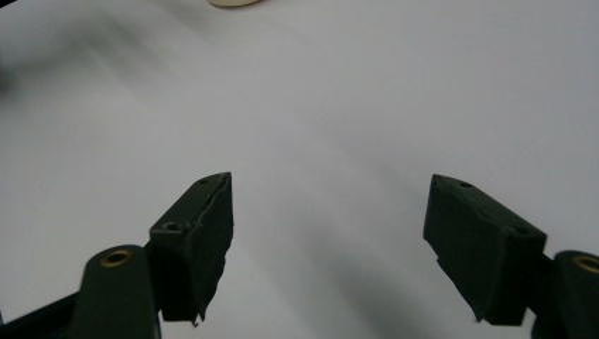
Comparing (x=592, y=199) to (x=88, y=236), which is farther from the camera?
(x=88, y=236)

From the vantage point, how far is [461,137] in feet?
0.61

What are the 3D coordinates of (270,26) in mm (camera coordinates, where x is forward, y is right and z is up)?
(288, -27, 135)

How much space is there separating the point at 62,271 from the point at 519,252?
240 millimetres

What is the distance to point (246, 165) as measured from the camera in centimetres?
20.8

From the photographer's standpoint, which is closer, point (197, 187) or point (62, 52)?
point (197, 187)

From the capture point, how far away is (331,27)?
268 millimetres

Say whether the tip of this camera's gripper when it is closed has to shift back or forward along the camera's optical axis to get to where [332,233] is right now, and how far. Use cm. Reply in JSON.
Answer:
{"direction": "forward", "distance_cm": 5.8}

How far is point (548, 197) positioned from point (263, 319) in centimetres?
15.9

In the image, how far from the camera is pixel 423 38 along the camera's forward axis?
23.8cm

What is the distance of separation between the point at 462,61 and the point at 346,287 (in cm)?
17.6

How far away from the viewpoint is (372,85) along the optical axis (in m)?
0.22

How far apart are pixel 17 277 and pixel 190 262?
0.21 m

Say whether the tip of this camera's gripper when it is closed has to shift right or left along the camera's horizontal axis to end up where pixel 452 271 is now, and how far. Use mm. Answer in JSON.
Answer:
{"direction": "right", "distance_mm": 33}

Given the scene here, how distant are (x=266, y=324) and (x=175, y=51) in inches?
10.32

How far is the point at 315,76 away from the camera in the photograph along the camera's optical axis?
9.41 inches

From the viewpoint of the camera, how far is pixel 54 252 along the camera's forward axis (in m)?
0.20

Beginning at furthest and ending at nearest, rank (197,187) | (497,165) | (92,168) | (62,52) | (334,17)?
(62,52) → (334,17) → (92,168) → (497,165) → (197,187)

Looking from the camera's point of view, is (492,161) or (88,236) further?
(88,236)

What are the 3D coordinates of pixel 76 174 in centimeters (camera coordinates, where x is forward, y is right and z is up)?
(23.7, -17.3, -0.4)

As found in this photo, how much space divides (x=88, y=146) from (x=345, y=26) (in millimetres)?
239

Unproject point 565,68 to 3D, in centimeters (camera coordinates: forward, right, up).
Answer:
(19.7, 17.2, 6.5)

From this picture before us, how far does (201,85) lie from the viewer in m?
0.26

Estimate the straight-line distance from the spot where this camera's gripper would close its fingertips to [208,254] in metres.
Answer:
0.05

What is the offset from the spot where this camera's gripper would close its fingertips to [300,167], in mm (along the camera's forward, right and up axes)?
(86, -8, 8)

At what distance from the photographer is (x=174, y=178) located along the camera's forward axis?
0.705ft

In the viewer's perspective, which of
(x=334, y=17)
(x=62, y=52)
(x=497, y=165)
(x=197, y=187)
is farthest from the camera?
(x=62, y=52)
